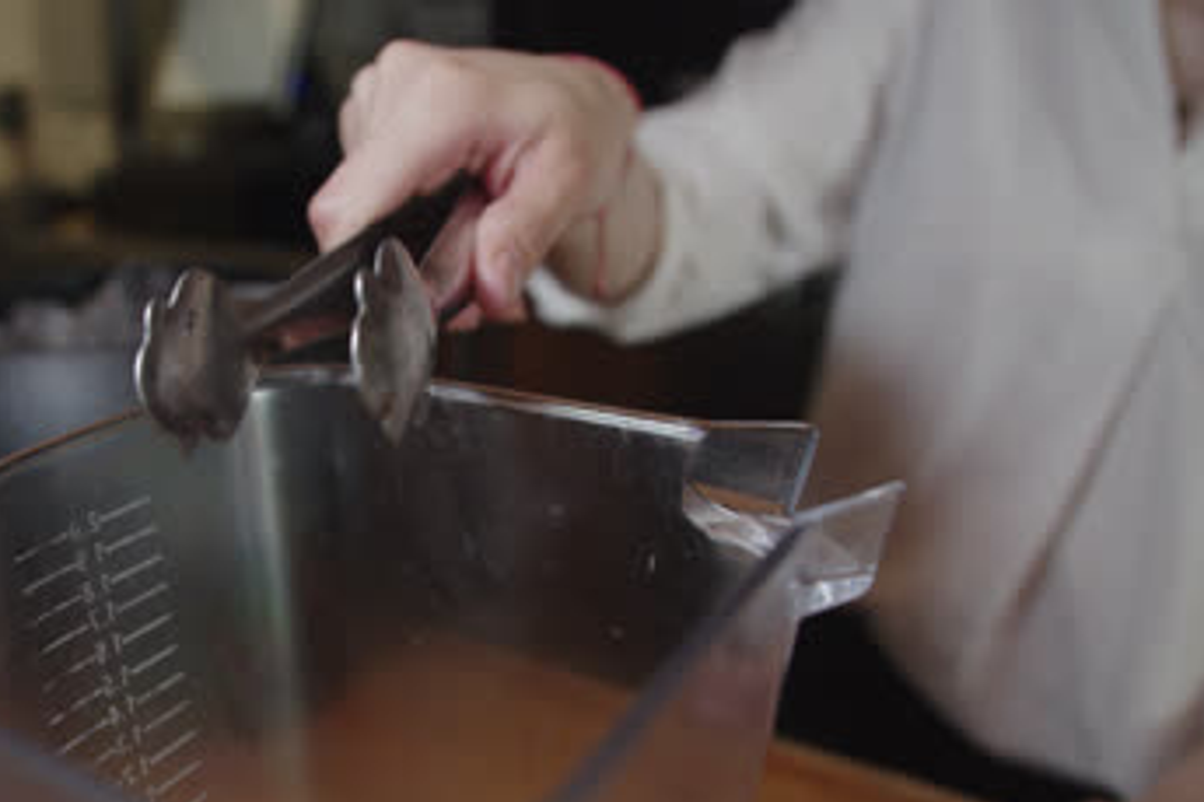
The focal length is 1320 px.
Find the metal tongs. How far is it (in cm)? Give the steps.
Position in the image: (260, 327)
Opposite edges: (138, 386), (470, 183)
Apparent size = √((470 − 138)² + (386 − 183)²) = 389 px
Physical size ≈ 11.5 cm
Depth = focal length × physical size / apparent size = 1320 × 11.5 / 389 = 39.0 cm
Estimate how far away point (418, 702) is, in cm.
49.5
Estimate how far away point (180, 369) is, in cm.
37.5
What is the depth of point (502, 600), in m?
0.481
